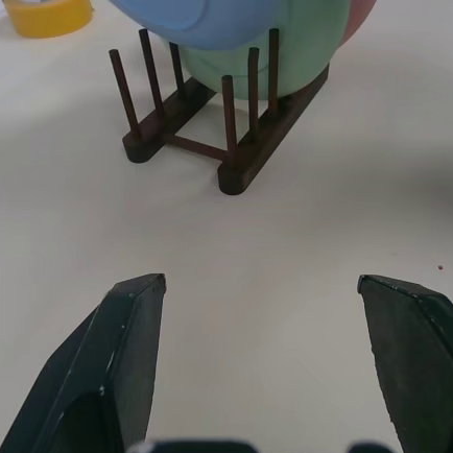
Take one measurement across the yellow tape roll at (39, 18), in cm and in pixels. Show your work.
True span ≈ 9.7 cm
Edges: (10, 18), (90, 18)
Span in the image = 90 - 10 = 80 px
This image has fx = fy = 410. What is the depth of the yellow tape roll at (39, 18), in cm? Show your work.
Distance from the camera = focal length × true span / span in the image = 410 × 9.7 / 80 = 49.7 cm
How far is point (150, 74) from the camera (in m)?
0.337
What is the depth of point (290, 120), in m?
0.366
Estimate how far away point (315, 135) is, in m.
0.370
